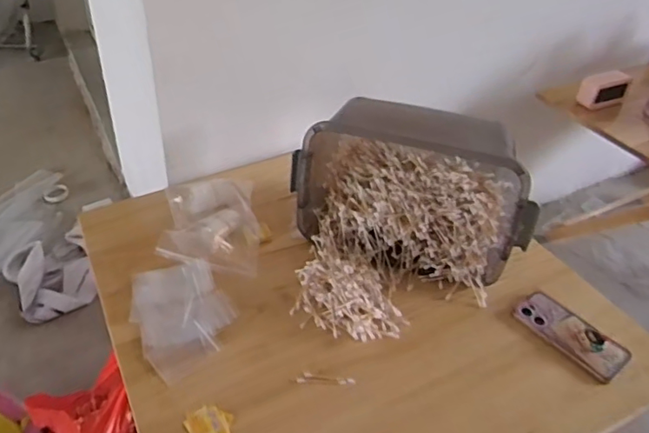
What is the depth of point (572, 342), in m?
0.869
